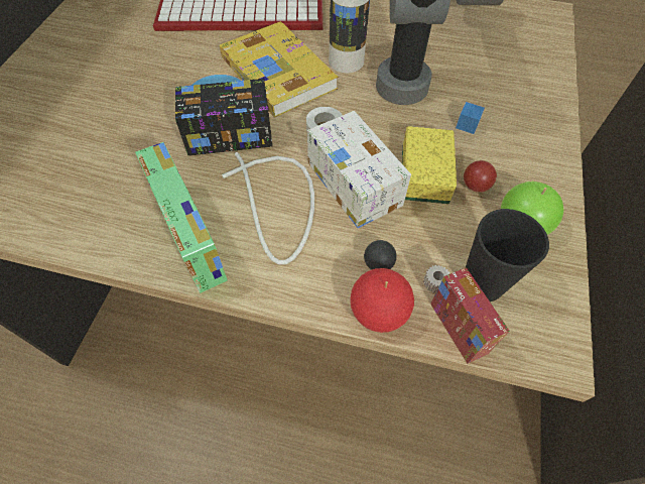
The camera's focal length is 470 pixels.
Operator: Is the cube at column 470, row 117 at less than 1000 mm from the camera?
Robot: yes
Operator: What is the depth value of pixel column 576, row 15 (mm)? Number only.
Robot: 1933
Operator: I'd like to know which is nearer the camera: pixel column 186, row 21 or the ball at column 480, row 175.
Robot: ball at column 480, row 175
Operator: is pixel column 180, row 476 nearer to camera compared to pixel column 109, row 196
Robot: no
Operator: What's the camera's distance to the box at column 357, row 168 (mm)? Number only.
Robot: 579
